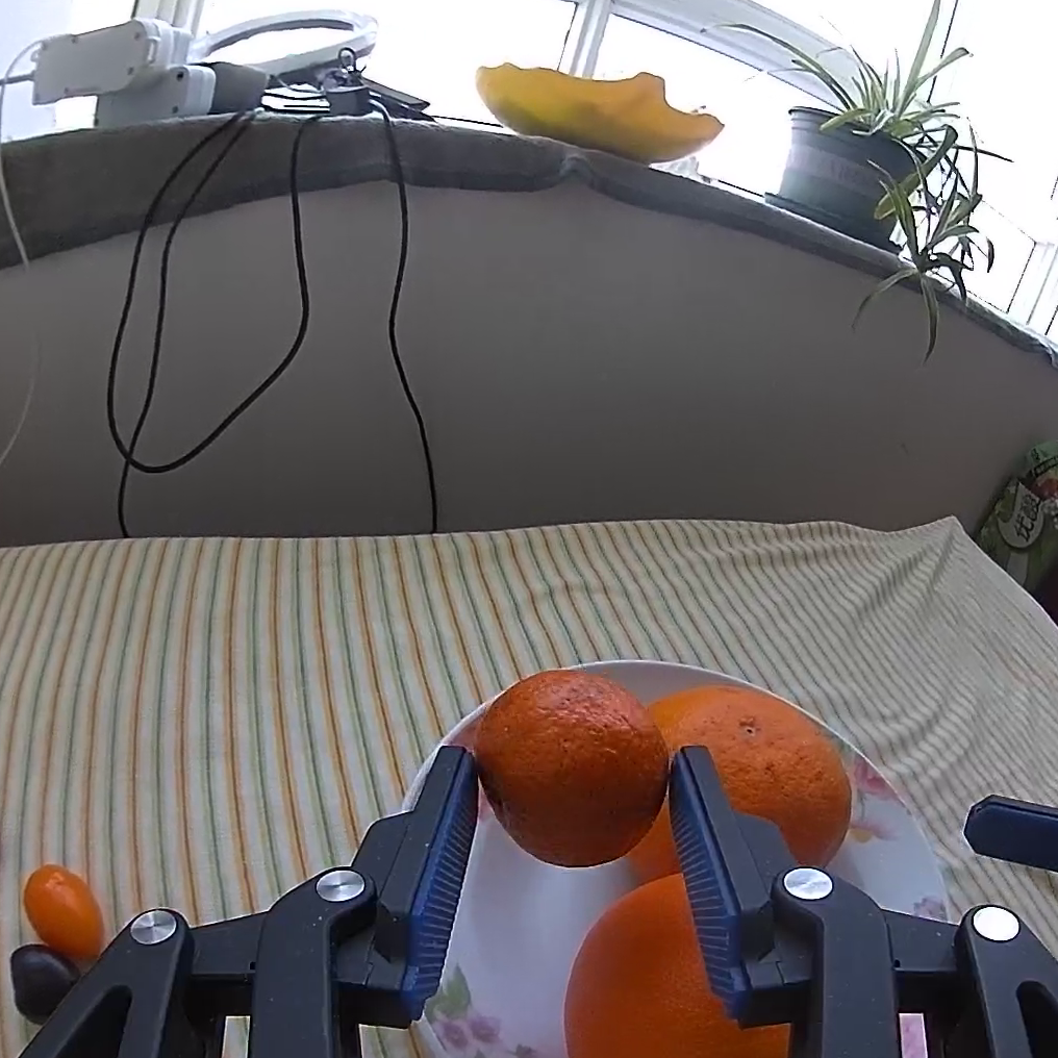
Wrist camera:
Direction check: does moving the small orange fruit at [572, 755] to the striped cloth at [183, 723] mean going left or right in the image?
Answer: left
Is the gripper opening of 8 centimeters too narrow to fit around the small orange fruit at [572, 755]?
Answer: no
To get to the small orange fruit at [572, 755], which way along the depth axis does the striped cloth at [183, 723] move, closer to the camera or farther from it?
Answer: closer
